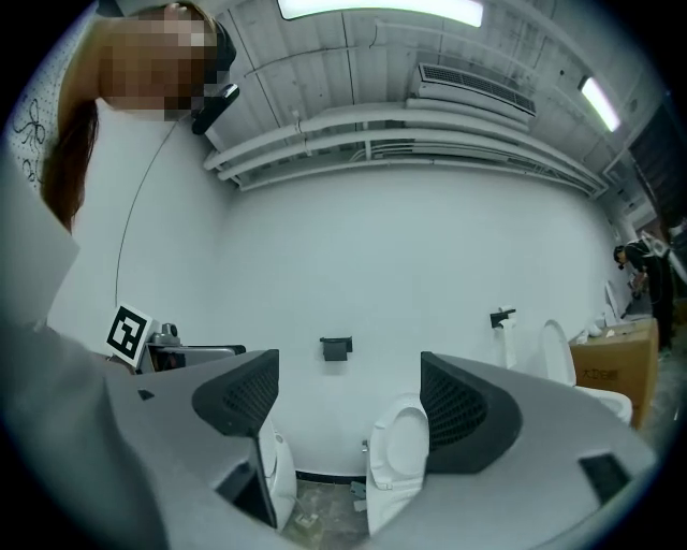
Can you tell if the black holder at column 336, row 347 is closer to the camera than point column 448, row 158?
yes
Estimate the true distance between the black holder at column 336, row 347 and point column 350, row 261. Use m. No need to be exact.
~0.56 metres
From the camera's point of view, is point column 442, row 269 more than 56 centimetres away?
yes
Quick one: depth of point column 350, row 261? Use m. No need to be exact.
1.10 metres from the camera.
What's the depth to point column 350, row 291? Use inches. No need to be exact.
Approximately 41 inches.
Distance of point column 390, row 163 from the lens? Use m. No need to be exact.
Its depth is about 1.25 metres.
